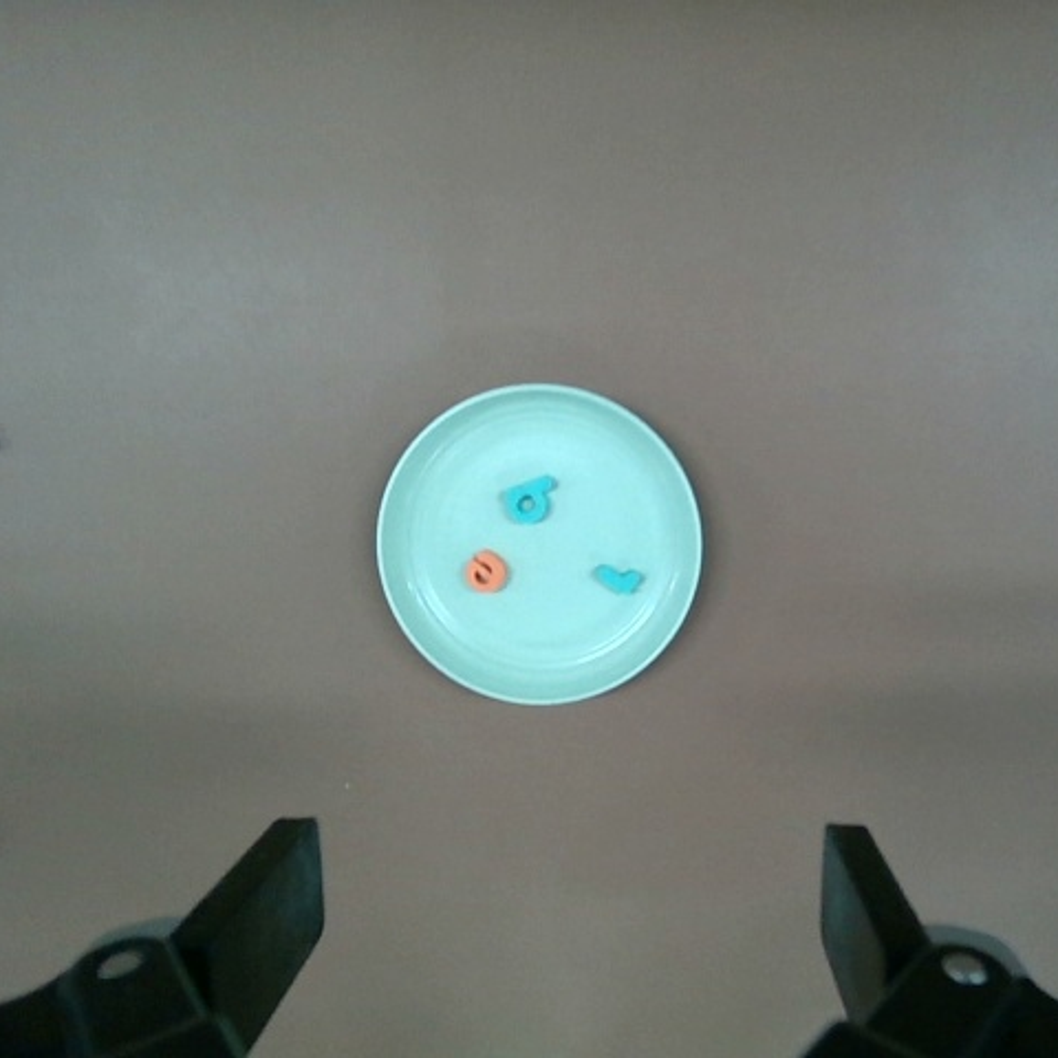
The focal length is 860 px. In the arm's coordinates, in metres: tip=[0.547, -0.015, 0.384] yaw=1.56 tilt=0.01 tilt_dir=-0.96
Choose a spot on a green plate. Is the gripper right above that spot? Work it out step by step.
Green plate: pixel (569, 629)
Where the gripper would land: (617, 554)
Gap right in the image ≈ -0.031 m
Gap up in the image ≈ -0.049 m
Image right, in the arm's axes = (cos(yaw), sin(yaw)) = (cos(1.56), sin(1.56)) = (0.011, 1.000)
Image up, in the arm's axes = (-sin(yaw), cos(yaw)) = (-1.000, 0.011)
Move = gap right × image right + gap up × image up = -0.031 × (0.011, 1.000) + (-0.049) × (-1.000, 0.011) = (0.049, -0.032) m
Target = tip + move = (0.547, -0.015) + (0.049, -0.032) = (0.596, -0.047) m
Length of the move = √(0.049² + (-0.032)²) = 0.059 m
Lined up (within 0.02 m)? 0.059 ≥ 0.02, so no
